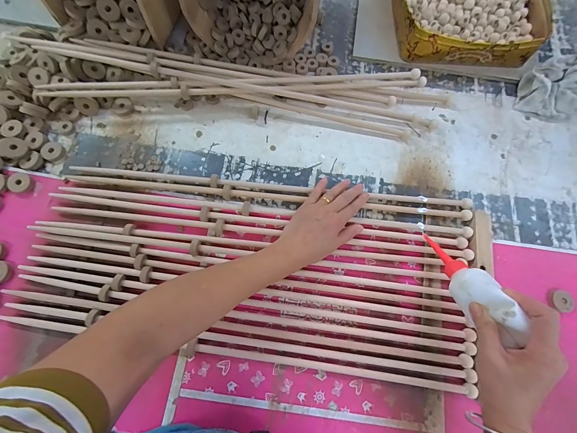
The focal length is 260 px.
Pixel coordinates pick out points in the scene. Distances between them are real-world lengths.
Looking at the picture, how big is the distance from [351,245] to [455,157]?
0.890 ft

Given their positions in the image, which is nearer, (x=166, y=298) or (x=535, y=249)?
(x=166, y=298)

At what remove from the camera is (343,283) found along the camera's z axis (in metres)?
0.430

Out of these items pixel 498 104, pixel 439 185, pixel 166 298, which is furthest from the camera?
pixel 498 104

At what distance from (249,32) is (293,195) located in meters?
0.335

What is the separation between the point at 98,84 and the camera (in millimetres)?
476

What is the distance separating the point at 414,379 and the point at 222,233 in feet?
1.222

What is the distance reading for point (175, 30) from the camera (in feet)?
1.749

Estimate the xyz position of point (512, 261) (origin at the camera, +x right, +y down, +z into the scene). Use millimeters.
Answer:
(385, 78, 449)

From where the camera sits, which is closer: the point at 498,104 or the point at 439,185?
the point at 439,185

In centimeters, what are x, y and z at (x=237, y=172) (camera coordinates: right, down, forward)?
(-9.3, -8.0, 47.7)

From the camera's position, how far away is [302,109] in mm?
516

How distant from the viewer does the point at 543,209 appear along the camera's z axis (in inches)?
18.73

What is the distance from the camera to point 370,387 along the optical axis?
1.274 ft

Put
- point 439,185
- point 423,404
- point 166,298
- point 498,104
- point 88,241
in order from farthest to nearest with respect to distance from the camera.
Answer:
point 498,104 → point 439,185 → point 88,241 → point 423,404 → point 166,298

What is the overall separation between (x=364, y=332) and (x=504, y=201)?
1.163 ft

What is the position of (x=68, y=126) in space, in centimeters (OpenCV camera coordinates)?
(-40.3, -16.5, 47.9)

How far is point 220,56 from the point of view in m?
0.525

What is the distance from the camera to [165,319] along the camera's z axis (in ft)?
0.913

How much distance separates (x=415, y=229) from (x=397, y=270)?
79mm

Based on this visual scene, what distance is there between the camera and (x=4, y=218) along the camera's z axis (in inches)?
16.94

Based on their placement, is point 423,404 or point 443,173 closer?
point 423,404

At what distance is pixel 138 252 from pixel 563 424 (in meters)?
0.693
